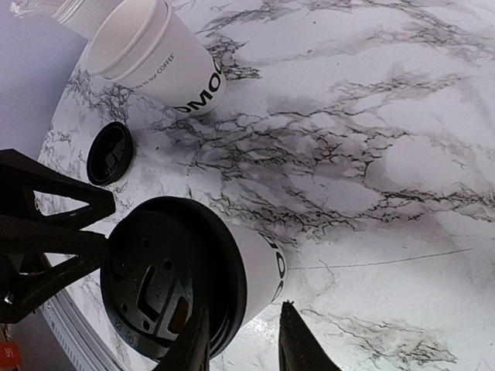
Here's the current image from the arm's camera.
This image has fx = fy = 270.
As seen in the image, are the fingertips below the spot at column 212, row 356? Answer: no
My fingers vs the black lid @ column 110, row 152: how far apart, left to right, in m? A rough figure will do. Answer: 0.18 left
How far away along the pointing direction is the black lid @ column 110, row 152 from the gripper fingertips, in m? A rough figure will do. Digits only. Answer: 0.27
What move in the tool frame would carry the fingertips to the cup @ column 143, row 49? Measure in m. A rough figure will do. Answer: 0.07 left, 0.10 up, 0.13 forward
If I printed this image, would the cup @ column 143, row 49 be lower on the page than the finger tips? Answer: no
